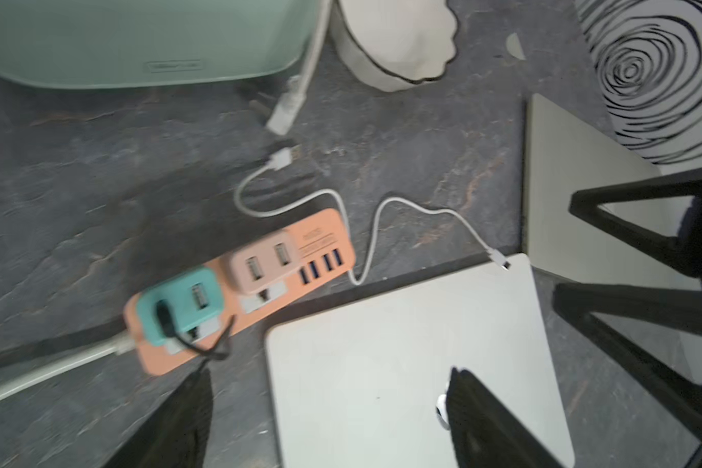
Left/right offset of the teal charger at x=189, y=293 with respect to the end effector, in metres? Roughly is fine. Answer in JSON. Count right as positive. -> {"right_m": -0.07}
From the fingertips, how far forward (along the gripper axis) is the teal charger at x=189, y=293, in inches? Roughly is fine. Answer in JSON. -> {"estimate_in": 3}
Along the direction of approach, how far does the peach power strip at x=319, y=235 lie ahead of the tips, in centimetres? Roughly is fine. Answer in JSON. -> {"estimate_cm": 16}
